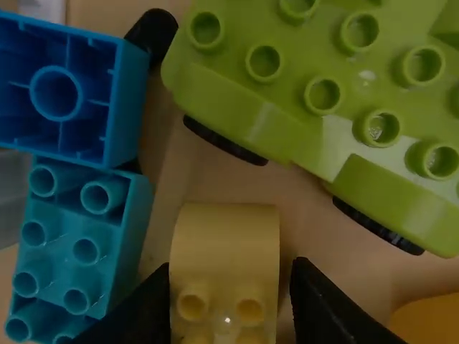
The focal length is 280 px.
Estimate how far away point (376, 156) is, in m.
0.073
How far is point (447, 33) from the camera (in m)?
0.065
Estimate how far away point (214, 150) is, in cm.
9.7
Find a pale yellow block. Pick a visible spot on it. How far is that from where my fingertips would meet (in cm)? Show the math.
Where the fingertips would meet: pixel (237, 276), depth ≈ 9.5 cm
Pale yellow block: pixel (224, 268), depth ≈ 8.0 cm
Ahead = object depth − fingertip depth = 8.0 − 9.5 = -1.5 cm
Right of the fingertips ≈ -0.4 cm
Down from the fingertips ≈ -0.8 cm
Total distance = √(ahead² + right² + down²) = √((-1.5)² + (-0.4)² + (-0.8)²) = 1.7 cm
